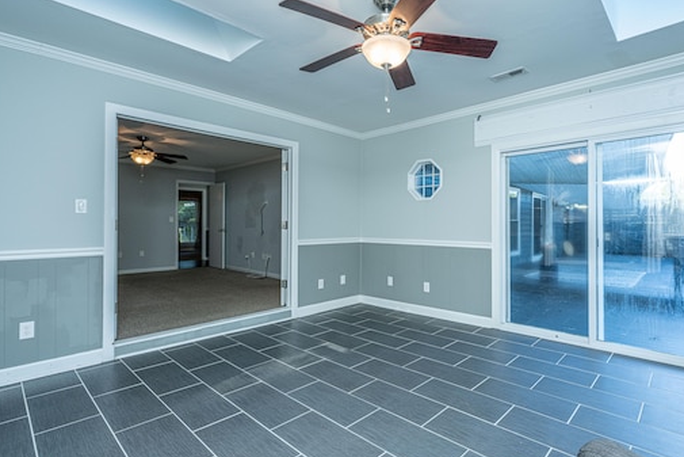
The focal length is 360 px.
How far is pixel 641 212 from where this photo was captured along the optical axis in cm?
302

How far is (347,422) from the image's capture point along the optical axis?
2176 millimetres

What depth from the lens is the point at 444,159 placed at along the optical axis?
4.34m

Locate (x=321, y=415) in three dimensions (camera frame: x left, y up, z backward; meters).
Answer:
(0.12, -1.15, -2.26)

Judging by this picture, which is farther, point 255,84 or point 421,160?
point 421,160

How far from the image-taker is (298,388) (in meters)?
2.62

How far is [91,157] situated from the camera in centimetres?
312

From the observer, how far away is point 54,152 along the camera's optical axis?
9.74ft

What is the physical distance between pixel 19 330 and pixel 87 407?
93 centimetres

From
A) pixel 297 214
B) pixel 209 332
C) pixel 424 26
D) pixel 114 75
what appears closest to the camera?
pixel 424 26

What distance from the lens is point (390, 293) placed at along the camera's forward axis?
4945 millimetres

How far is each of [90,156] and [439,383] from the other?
332cm

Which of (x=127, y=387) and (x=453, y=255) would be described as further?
(x=453, y=255)

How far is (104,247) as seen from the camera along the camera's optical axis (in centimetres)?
317

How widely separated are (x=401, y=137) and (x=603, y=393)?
3517 mm

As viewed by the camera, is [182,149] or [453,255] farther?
[182,149]

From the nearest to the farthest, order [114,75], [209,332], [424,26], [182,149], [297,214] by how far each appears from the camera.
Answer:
[424,26]
[114,75]
[209,332]
[297,214]
[182,149]

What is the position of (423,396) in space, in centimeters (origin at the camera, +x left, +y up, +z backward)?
(-56, -114, -245)

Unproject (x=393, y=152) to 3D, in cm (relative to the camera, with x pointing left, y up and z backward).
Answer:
(-72, 105, -493)

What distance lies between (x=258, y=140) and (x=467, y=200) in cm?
252

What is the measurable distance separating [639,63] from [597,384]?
262cm

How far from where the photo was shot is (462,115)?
163 inches

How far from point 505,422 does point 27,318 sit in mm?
3424
